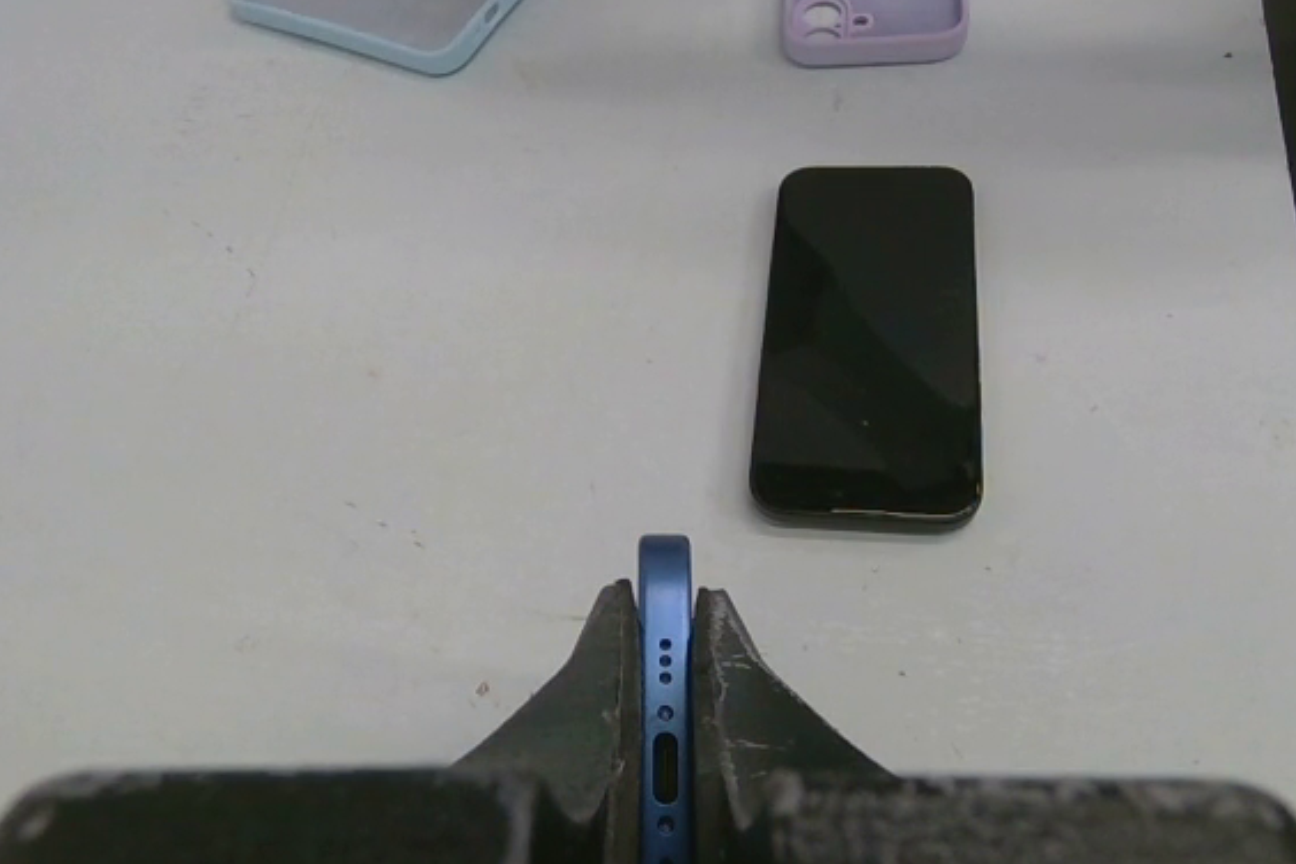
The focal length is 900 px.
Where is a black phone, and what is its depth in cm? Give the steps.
Position in the image: (869, 435)
Opposite edges: (764, 348), (977, 348)
Size in the image = 977 − 764 = 213 px
Actual size ≈ 7.0 cm
Distance = focal length × actual size ÷ size in the image = 900 × 7.0 ÷ 213 = 29.6 cm
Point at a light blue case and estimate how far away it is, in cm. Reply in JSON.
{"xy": [410, 3], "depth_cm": 43.1}
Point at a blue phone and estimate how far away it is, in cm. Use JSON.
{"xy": [665, 561], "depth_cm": 12.9}
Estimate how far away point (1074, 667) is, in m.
0.25
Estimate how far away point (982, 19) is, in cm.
37.2
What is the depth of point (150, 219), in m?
0.39
